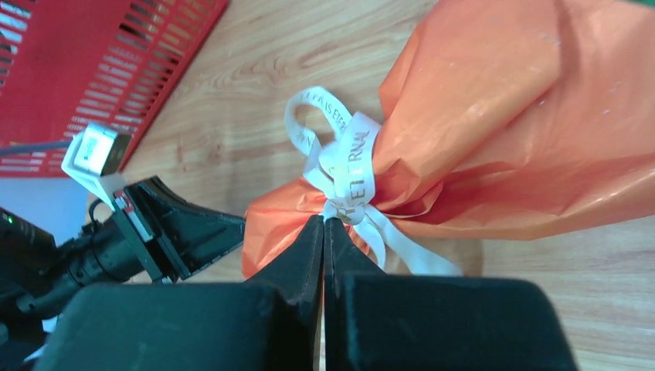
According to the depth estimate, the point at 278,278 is 8 cm from the camera.
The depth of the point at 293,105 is 36 cm.
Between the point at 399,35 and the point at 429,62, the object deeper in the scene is the point at 399,35.
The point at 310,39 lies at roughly 37 cm from the camera.
